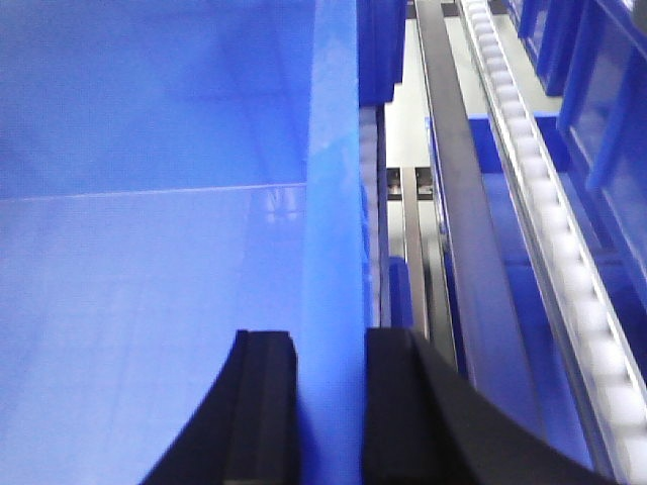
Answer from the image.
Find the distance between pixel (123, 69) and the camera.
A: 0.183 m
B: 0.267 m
B
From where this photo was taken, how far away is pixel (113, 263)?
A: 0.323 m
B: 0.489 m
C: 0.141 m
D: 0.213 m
A
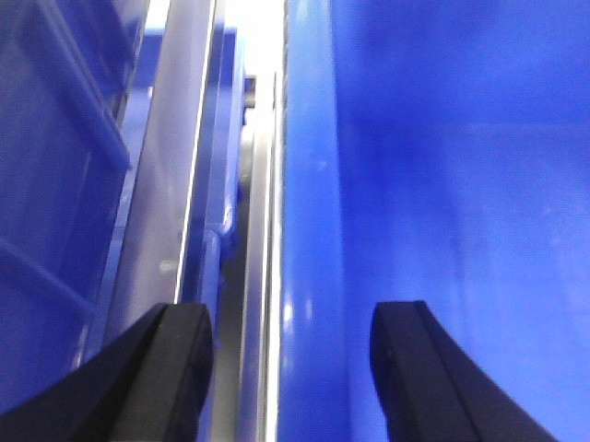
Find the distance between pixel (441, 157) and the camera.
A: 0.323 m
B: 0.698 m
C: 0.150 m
A
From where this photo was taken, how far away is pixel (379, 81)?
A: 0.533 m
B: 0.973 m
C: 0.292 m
C
